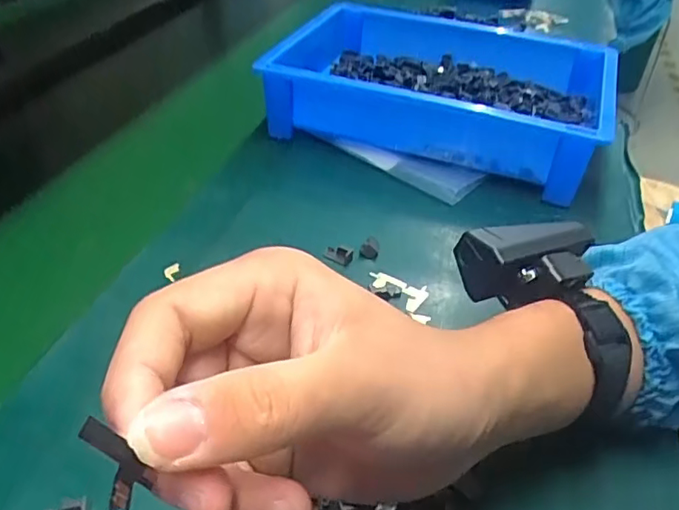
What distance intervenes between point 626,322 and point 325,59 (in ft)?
1.40

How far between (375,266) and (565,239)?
0.475ft

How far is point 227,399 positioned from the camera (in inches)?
5.68

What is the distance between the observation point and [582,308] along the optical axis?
0.27 meters

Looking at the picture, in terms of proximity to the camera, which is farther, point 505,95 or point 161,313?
point 505,95

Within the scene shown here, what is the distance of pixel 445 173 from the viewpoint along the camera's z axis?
1.615 feet

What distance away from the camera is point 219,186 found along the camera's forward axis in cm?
47.9

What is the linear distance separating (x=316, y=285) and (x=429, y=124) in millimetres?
313

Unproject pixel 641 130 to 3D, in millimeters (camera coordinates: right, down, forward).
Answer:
(1182, -486, 2225)

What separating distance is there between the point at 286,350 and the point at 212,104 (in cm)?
41.7

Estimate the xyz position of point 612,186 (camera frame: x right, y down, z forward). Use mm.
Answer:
(257, -65, 535)

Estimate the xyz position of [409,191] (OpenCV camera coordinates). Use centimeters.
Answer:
(6.0, -5.4, 48.5)

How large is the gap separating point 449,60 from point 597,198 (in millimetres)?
246

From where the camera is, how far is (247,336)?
18.9cm

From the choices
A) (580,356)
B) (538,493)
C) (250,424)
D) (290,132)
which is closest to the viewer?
(250,424)

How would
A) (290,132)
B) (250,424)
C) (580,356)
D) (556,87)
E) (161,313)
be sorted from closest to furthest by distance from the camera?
1. (250,424)
2. (161,313)
3. (580,356)
4. (290,132)
5. (556,87)

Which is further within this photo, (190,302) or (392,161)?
(392,161)

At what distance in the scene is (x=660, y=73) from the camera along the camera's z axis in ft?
7.78

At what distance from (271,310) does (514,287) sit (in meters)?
0.14

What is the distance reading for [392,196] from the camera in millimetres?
479

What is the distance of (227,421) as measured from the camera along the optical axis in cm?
14.2

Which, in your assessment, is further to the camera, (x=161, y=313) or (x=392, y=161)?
(x=392, y=161)

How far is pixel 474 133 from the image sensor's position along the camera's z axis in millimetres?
469
